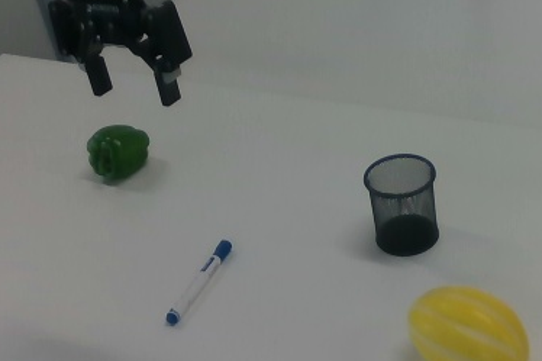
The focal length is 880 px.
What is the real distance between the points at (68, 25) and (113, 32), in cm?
7.6
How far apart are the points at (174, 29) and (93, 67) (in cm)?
12.3
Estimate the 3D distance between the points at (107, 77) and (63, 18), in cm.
7.7
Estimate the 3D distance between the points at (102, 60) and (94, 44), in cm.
3.2
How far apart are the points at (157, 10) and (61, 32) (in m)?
0.13
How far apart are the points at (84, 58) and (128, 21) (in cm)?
8.7
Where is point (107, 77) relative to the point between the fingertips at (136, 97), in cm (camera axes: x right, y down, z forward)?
-3.5, -2.2, 2.0
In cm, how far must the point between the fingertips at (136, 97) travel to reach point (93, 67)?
5.4
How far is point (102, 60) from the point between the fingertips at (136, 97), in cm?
5.6
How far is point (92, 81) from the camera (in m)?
0.90
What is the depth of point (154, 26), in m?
0.81
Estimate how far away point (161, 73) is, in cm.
84.7
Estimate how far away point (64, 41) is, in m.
0.89
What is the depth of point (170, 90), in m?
0.85
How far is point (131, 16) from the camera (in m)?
0.82
